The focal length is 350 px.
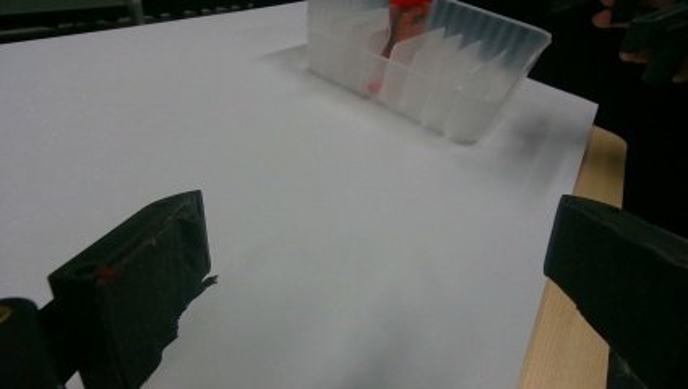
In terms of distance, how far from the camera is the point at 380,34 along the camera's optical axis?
0.35m

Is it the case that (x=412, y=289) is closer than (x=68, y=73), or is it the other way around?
(x=412, y=289)

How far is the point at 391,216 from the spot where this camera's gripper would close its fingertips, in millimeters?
136

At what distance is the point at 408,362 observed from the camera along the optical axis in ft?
0.56

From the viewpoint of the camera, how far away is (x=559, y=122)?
16.59 inches

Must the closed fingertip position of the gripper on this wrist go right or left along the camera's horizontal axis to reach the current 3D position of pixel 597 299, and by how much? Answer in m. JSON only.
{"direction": "right", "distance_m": 0.041}

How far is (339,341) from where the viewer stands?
172 millimetres

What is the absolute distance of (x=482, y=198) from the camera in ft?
0.92

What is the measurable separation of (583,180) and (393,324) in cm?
28.1

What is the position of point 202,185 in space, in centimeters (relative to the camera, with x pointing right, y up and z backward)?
(-9.4, 0.6, -23.6)

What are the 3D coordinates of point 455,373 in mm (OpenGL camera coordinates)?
(55, -88, -170)

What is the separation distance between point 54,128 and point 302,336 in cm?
23.8

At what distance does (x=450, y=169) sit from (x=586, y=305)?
9.37 inches

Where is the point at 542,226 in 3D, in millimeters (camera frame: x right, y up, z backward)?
(154, -25, -268)

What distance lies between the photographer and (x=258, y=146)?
0.921 ft

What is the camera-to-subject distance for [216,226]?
21.2 cm

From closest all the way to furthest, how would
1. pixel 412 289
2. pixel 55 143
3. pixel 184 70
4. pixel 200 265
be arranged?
pixel 200 265 < pixel 412 289 < pixel 55 143 < pixel 184 70

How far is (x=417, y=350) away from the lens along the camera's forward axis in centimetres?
17.5

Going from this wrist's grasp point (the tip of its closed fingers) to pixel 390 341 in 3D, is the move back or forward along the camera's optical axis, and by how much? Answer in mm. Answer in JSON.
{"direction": "forward", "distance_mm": 64}

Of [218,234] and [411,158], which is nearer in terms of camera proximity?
[218,234]

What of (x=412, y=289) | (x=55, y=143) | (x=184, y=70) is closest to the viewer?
(x=412, y=289)

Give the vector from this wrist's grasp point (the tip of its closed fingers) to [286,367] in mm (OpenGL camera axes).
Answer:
(-36, -72, -46)

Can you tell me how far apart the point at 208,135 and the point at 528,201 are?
10.47 inches

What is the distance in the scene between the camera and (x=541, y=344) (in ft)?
0.66

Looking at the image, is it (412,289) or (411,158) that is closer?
(412,289)

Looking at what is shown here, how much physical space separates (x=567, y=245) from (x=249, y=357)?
0.14 m

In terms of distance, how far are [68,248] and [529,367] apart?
0.25 metres
